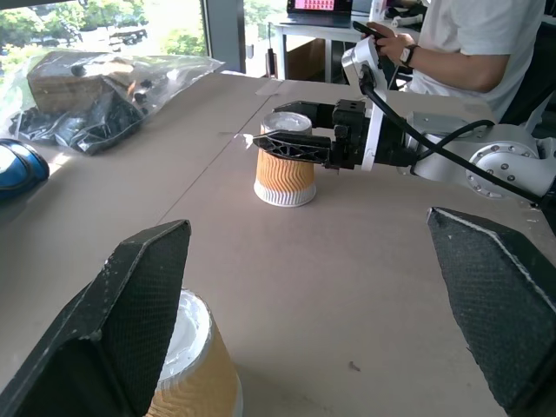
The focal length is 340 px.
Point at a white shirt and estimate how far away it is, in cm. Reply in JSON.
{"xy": [473, 39], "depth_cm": 86.5}
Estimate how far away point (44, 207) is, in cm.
38.5
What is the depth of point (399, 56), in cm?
96.4
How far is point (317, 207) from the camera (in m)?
0.39
